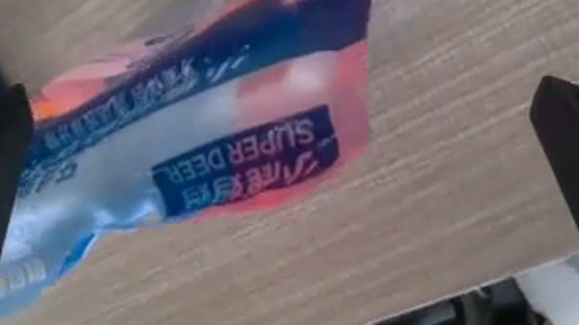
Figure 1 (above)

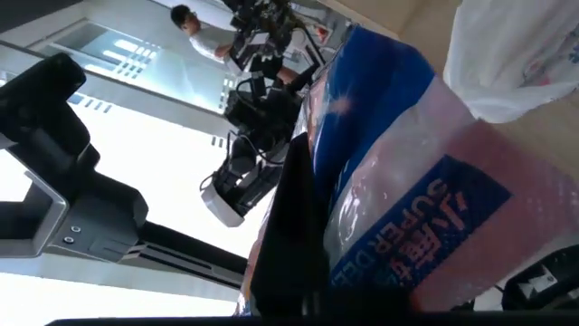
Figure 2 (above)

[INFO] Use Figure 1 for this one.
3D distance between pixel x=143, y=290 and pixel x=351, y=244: 12.5 cm
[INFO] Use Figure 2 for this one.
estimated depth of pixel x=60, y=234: 29.8 cm
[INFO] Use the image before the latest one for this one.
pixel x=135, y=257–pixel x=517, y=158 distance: 20.0 cm
